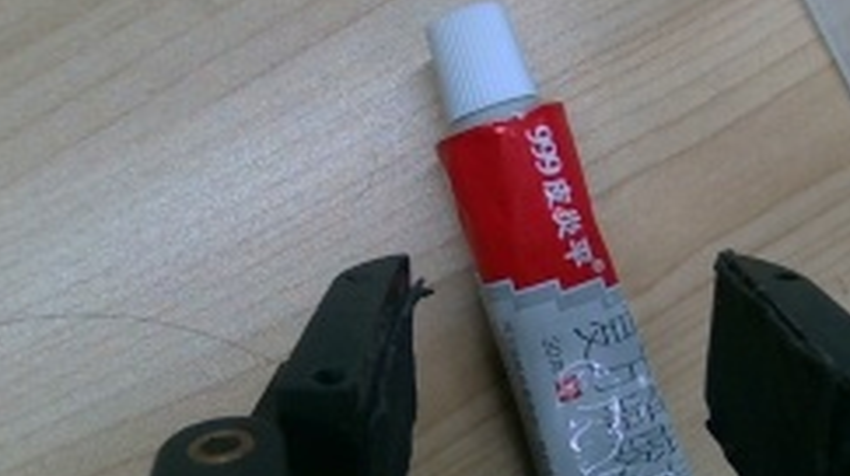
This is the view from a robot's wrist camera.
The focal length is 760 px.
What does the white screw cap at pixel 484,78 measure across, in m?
0.013 m

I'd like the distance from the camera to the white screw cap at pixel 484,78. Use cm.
11.9 cm

